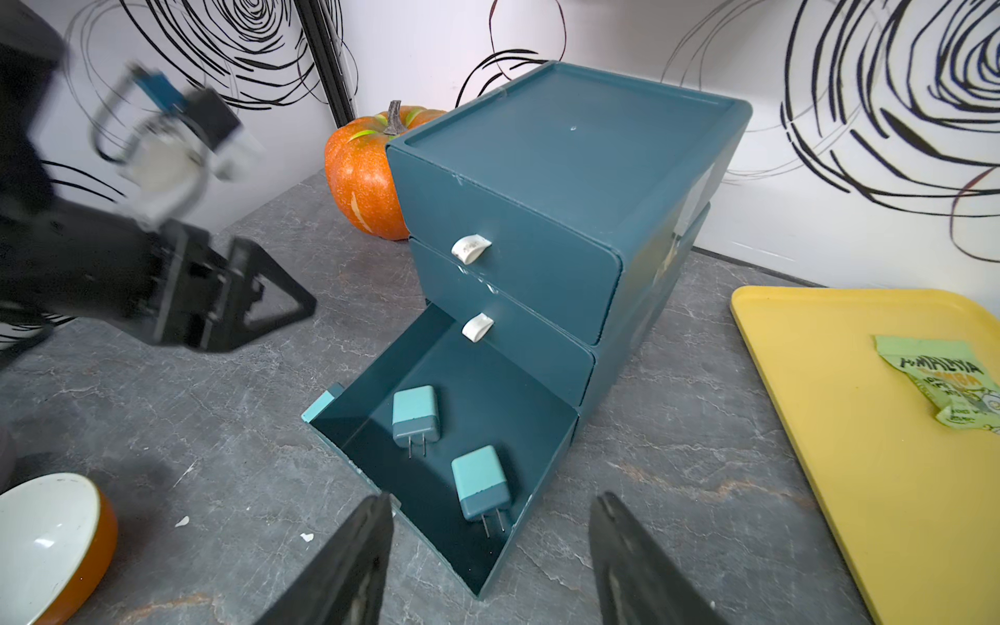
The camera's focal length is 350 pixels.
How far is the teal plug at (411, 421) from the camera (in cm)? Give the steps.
Real size ~ 4.2 cm
Endpoints: (392, 424), (437, 419)
Apparent size = sqrt((437 - 392)**2 + (424 - 419)**2) = 45 px
Distance = focal length * real size / apparent size = 350 * 4.2 / 45 = 32.7 cm
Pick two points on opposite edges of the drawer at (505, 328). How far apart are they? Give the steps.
Real size ~ 17.5 cm
Endpoints: (417, 270), (587, 382)
Apparent size = sqrt((587 - 417)**2 + (382 - 270)**2) = 204 px
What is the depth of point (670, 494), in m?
0.305
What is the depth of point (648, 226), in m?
0.180
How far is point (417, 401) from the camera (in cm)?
33.7
